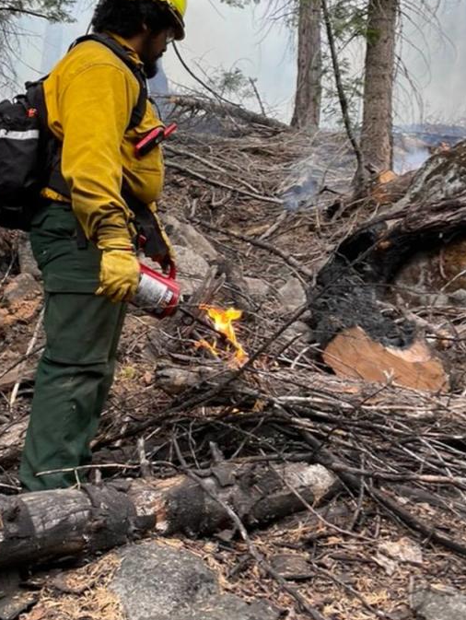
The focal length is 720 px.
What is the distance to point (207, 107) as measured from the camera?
9966 millimetres

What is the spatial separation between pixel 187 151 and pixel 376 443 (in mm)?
5989

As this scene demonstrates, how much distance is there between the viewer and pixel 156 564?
8.01 feet

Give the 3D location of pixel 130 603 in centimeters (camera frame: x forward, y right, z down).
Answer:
(229, -32, 92)

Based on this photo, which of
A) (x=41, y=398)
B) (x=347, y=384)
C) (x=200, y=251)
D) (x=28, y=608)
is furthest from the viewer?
(x=200, y=251)

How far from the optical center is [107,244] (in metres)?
2.58

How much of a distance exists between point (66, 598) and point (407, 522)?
132 cm

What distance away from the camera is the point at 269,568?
2.54 metres

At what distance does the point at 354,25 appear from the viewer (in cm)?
843

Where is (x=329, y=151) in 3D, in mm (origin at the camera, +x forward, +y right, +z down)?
(8807, 1155, -1926)

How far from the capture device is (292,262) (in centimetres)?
569

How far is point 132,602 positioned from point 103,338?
1.00m

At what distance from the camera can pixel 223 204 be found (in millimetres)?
7674

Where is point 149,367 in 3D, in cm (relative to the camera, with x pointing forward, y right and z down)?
(411, -48, 32)

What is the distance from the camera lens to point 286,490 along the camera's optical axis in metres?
2.89

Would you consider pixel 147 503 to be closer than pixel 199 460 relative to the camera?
Yes

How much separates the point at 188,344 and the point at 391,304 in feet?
5.42

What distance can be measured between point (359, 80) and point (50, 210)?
8070 mm

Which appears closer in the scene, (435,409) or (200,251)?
(435,409)

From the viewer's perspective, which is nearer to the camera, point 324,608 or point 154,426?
point 324,608

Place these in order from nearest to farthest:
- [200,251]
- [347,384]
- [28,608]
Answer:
[28,608] < [347,384] < [200,251]

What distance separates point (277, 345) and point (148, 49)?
179 centimetres

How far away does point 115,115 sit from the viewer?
2.65 m
